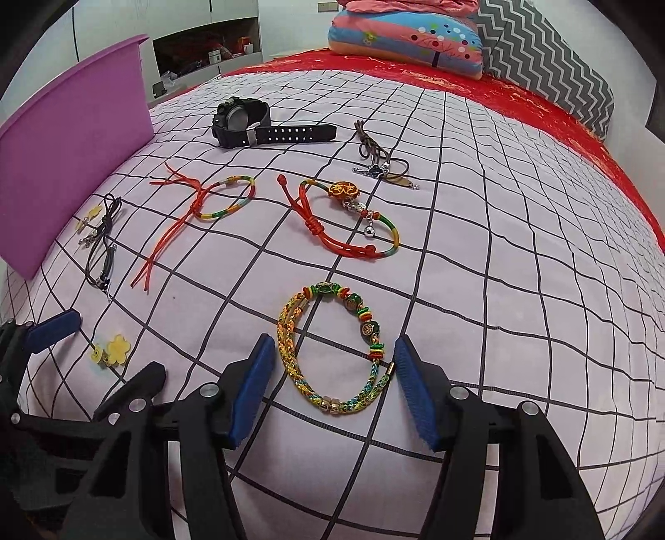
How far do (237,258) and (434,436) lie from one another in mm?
136

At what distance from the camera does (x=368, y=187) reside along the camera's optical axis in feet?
0.613

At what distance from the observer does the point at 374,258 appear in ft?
0.487

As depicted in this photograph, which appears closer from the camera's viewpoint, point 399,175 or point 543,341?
point 543,341

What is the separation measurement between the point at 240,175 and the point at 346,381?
18.5 centimetres

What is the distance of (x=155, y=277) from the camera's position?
13.9 centimetres

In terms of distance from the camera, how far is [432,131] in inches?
10.24

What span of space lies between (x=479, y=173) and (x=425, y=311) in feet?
0.576

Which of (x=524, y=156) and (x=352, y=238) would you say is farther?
(x=524, y=156)

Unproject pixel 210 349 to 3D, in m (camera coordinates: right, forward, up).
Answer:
(-0.062, 0.115, -0.034)

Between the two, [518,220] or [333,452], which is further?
[518,220]

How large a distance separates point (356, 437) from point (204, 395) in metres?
0.064

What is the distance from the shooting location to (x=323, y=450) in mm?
90

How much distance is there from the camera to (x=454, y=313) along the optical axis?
0.419 ft

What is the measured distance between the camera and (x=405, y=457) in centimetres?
8.8

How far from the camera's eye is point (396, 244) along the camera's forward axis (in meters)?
0.153

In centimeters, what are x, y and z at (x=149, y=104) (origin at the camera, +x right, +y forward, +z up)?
(-93.9, 79.3, 90.9)
